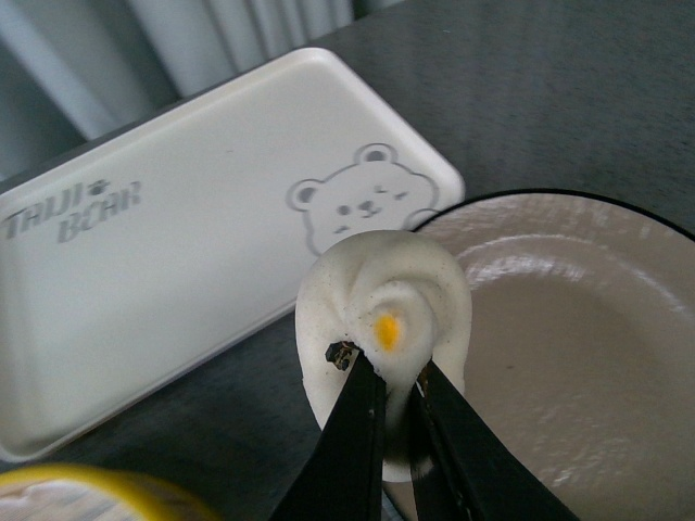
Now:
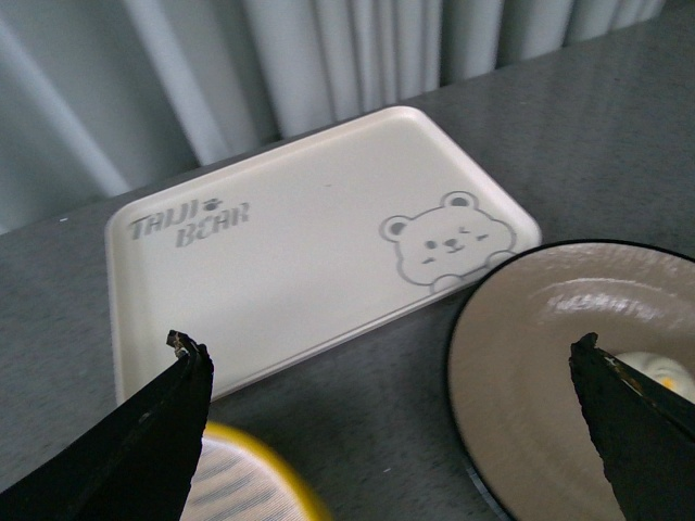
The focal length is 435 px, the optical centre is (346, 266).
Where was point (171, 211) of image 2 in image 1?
[51, 200]
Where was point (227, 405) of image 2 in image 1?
[120, 425]
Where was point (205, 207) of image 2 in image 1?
[90, 192]
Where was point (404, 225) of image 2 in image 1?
[314, 190]
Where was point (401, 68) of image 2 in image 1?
[303, 2]
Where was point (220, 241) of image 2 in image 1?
[109, 230]
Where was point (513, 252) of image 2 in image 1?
[434, 210]
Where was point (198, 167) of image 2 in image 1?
[83, 143]
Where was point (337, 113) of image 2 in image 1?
[237, 63]
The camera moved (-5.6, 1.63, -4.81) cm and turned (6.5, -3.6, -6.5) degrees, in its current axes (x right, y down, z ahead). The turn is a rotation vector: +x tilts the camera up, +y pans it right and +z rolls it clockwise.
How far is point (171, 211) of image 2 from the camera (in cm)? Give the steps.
Match in image 1: (51, 200)
Lens distortion: small
Without the rotation = (51, 200) rotated by (-6.5, 3.6, 6.5) degrees = (99, 222)
Disparity in x = 99 - 171 = -72 px
Pixels from centre = 99 - 346 = -247 px
Depth = (focal length × move right - pixels from centre × move ahead) / disparity = (435 × (-5.6) - (-247) × (-4.81)) / (-72) = (-2436 - 1188.07) / (-72) = -3624.07 / (-72) = 50.3 cm
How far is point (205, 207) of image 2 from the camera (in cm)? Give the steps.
Match in image 1: (90, 192)
Lens distortion: small
Without the rotation = (90, 192) rotated by (-6.5, 3.6, 6.5) degrees = (136, 218)
Disparity in x = 136 - 205 = -69 px
Pixels from centre = 136 - 346 = -210 px
Depth = (focal length × move right - pixels from centre × move ahead) / disparity = (435 × (-5.6) - (-210) × (-4.81)) / (-69) = (-2436 - 1010.1) / (-69) = -3446.1 / (-69) = 49.9 cm
